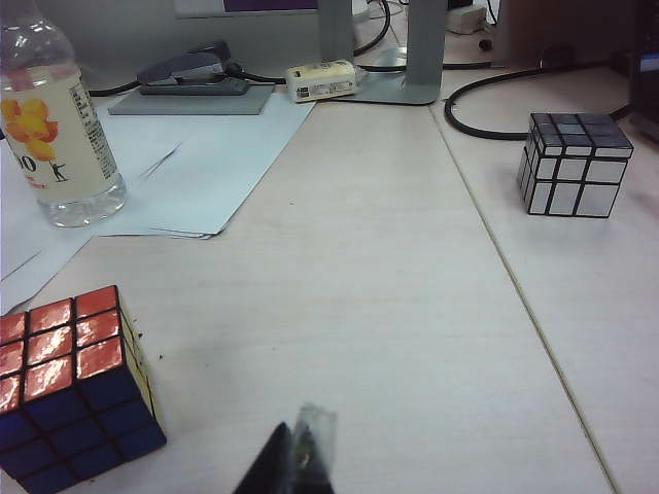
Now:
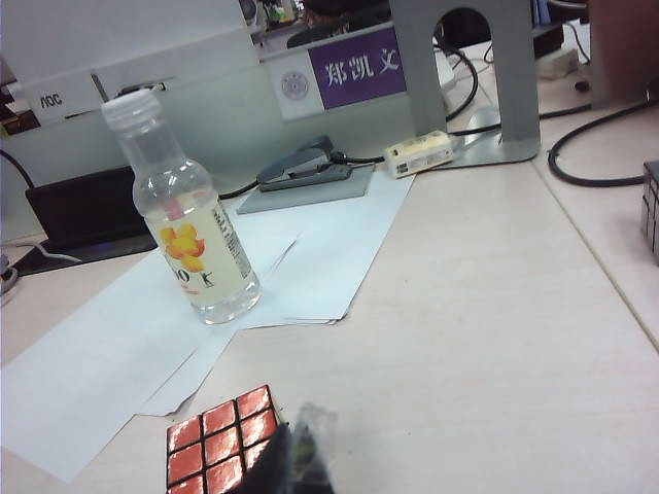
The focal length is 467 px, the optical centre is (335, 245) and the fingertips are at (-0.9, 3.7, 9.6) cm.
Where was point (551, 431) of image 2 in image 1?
[414, 351]
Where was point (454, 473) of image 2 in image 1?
[314, 388]
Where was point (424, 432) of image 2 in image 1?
[290, 348]
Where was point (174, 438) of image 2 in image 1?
out of view
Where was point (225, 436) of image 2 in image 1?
[56, 335]
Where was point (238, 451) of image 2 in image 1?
[70, 351]
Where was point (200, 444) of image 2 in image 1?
[22, 342]
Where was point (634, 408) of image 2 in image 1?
[491, 334]
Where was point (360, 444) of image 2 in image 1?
[220, 357]
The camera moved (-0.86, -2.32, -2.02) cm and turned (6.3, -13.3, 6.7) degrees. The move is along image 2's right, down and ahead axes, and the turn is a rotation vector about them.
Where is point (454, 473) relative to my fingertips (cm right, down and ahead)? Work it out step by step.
Match in image 1: (314, 388)
Lens distortion: small
Without the rotation = (314, 388) rotated by (-6.3, 13.3, -6.7) degrees = (446, 445)
Disparity in y = 445 − 473 = -28 px
Pixels from centre = 445 − 245 = 200 px
Depth = (focal length × move down − pixels from centre × move ahead) ÷ disparity = (467 × (-2.32) − 200 × (-2.02)) ÷ (-28) = (-1083.44 − (-404)) ÷ (-28) = -679.44 ÷ (-28) = 24.3 cm
Right of the camera = (x − centre x) × depth ÷ focal length = (454 − 335) × 24.3 ÷ 467 = 6.2 cm
Down from the camera = (y − centre y) × depth ÷ focal length = (473 − 245) × 24.3 ÷ 467 = 11.9 cm
From the fingertips = (right, down, depth) − fingertips = (6.2, 11.9, 24.3) − (-0.9, 3.7, 9.6) = (7.1, 8.2, 14.7) cm
Between the fingers? no
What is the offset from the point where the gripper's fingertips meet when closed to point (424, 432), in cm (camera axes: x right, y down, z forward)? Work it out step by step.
Match in image 1: (290, 348)
Lens distortion: small
Without the rotation = (290, 348) rotated by (-6.3, 13.3, -6.7) degrees = (415, 403)
Disparity in y = 403 − 432 = -29 px
Pixels from centre = 403 − 245 = 158 px
Depth = (focal length × move down − pixels from centre × move ahead) ÷ disparity = (467 × (-2.32) − 158 × (-2.02)) ÷ (-29) = (-1083.44 − (-319.16)) ÷ (-29) = -764.28 ÷ (-29) = 26.4 cm
Right of the camera = (x − centre x) × depth ÷ focal length = (424 − 335) × 26.4 ÷ 467 = 5.0 cm
Down from the camera = (y − centre y) × depth ÷ focal length = (432 − 245) × 26.4 ÷ 467 = 10.6 cm
From the fingertips = (right, down, depth) − fingertips = (5.0, 10.6, 26.4) − (-0.9, 3.7, 9.6) = (5.9, 6.9, 16.8) cm
Between the fingers? no
